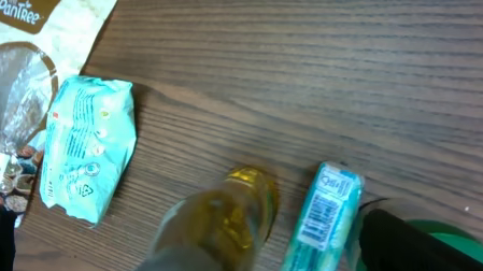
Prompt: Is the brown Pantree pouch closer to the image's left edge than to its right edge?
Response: yes

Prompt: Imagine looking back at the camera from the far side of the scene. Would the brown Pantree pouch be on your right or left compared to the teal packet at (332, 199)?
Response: right

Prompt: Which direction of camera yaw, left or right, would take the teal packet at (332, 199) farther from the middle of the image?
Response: left

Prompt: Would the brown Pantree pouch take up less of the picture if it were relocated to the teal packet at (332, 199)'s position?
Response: no

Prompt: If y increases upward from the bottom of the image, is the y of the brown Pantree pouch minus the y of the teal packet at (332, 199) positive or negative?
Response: positive

